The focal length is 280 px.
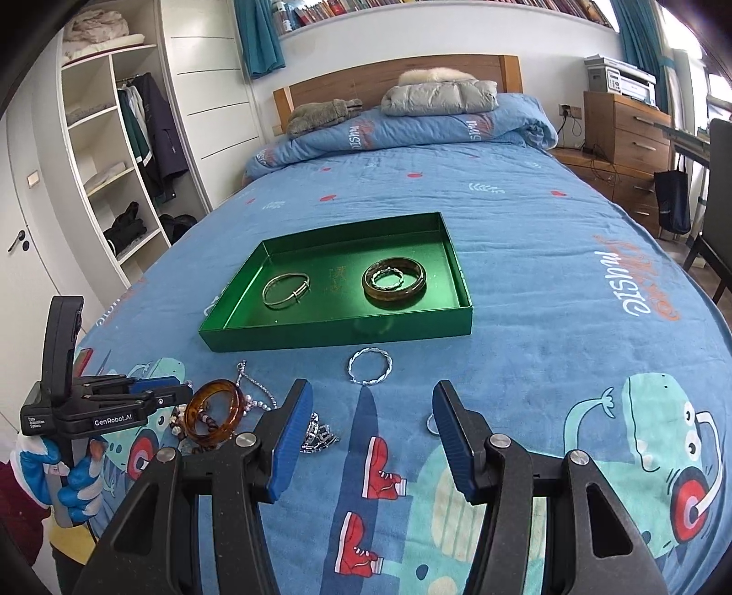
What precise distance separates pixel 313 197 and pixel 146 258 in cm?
130.1

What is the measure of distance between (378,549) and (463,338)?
0.193 m

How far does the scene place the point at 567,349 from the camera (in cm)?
21.8

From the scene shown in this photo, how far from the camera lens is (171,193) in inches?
48.67

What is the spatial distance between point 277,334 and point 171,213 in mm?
1746

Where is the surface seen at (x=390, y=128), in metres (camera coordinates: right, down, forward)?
(0.078, -0.830, 1.078)

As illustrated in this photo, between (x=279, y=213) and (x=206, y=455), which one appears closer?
(x=206, y=455)

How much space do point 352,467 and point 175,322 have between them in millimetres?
377

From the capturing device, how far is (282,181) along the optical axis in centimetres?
99.6

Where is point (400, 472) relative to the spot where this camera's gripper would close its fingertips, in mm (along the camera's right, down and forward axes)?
(18, 78, 49)

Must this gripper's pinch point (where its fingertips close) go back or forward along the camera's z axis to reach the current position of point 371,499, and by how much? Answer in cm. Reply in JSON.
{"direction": "forward", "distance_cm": 3.9}

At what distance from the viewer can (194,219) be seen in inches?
55.91

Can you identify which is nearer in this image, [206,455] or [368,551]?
[206,455]

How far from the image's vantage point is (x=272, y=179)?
1109 millimetres

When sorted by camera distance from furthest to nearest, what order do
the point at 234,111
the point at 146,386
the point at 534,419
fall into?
the point at 234,111
the point at 146,386
the point at 534,419

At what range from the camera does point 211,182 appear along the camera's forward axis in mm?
1313

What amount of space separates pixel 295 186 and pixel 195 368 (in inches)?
29.47

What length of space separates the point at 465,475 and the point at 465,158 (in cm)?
98.3

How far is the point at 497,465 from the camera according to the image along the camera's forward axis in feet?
0.223

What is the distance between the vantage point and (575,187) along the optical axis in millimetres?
551

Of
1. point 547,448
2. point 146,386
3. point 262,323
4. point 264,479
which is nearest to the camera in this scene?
point 264,479

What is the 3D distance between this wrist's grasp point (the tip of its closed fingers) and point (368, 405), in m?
0.101

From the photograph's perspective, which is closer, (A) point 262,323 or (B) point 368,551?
(B) point 368,551

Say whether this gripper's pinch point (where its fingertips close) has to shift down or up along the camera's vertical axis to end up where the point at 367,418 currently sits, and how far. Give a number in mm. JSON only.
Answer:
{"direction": "down", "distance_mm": 48}

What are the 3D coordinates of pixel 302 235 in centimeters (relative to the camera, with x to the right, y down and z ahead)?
(-11.4, -12.4, 43.4)

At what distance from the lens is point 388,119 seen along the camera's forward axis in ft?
3.539

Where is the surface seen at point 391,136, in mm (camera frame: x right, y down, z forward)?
(84, -789, 1090)
